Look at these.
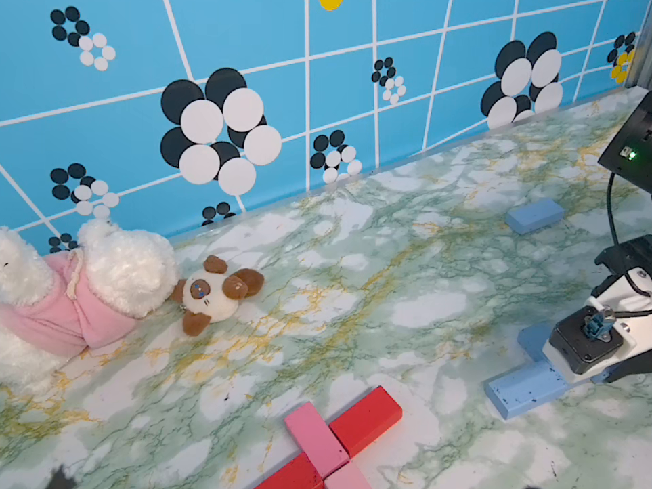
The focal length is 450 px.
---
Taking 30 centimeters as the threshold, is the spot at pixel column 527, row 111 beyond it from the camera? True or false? True
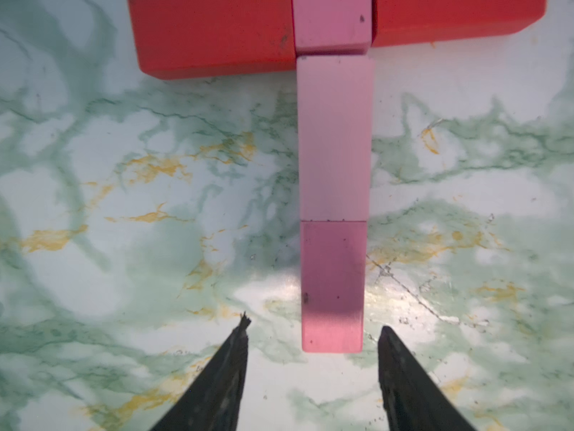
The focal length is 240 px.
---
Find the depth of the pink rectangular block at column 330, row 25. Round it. 8 centimeters
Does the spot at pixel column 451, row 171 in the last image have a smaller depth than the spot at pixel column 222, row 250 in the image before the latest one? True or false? True
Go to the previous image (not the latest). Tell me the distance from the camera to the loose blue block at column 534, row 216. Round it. 58 centimeters
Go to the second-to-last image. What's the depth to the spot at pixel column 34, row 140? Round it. 51 centimeters
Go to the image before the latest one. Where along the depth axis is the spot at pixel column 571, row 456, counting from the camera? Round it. 39 centimeters
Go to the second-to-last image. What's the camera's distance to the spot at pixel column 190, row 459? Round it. 40 centimeters
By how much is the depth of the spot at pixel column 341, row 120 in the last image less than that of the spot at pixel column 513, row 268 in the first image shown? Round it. 45 centimeters
